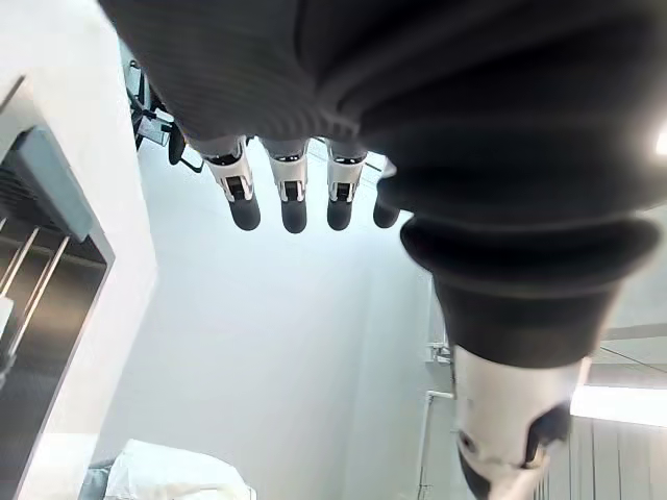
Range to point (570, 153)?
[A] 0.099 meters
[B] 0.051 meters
[B] 0.051 meters

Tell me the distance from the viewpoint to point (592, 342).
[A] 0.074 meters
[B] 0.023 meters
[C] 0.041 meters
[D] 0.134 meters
[A] 0.074 meters

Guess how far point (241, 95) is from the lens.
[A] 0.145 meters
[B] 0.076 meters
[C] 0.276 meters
[B] 0.076 meters

